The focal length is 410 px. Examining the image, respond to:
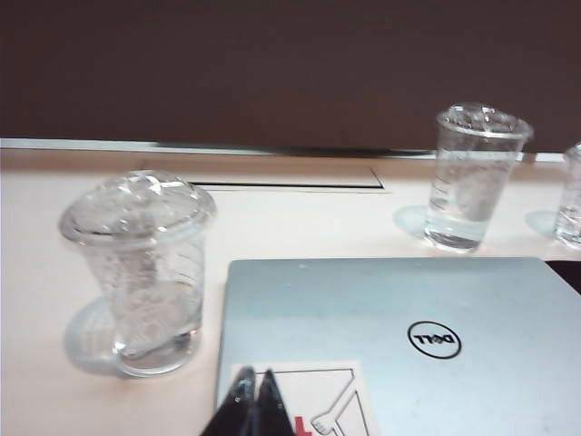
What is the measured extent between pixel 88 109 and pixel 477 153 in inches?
23.19

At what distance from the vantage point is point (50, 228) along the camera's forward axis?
1.559ft

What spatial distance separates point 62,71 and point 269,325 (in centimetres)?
55.5

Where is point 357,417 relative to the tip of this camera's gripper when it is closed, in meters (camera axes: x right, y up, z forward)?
(0.046, -0.086, 0.163)

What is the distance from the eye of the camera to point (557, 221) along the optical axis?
1.748 feet

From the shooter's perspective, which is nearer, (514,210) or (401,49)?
(514,210)

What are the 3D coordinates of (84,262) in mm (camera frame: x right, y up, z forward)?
(-216, -43, 420)

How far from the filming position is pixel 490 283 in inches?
15.48

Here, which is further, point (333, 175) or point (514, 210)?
point (333, 175)

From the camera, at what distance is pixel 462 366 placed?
0.983ft

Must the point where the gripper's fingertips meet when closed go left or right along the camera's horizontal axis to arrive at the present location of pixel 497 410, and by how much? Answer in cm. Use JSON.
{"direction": "right", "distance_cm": 13.9}

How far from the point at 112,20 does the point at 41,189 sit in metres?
0.265

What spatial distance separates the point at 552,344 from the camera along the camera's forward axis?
32.5 centimetres

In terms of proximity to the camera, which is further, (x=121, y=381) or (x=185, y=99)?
(x=185, y=99)

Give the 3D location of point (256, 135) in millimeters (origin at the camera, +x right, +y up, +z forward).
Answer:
(-73, 145, 718)

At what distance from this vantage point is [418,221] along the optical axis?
0.545 metres

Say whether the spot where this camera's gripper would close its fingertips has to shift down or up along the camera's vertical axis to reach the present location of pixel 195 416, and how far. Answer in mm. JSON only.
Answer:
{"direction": "down", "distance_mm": 92}

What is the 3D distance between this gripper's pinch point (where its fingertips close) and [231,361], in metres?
0.209

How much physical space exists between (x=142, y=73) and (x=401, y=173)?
1.467ft

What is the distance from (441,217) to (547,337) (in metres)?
0.172

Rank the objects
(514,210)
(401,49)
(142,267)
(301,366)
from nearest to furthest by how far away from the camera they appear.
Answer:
(142,267) → (301,366) → (514,210) → (401,49)

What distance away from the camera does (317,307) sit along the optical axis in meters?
0.348

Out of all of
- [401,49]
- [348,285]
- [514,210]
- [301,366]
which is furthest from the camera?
[401,49]

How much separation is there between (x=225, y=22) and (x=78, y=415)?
1.803 ft

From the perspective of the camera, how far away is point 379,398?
0.271 meters

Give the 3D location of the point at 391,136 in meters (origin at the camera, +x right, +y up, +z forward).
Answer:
(0.168, 0.148, 0.741)

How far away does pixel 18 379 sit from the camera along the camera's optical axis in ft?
0.948
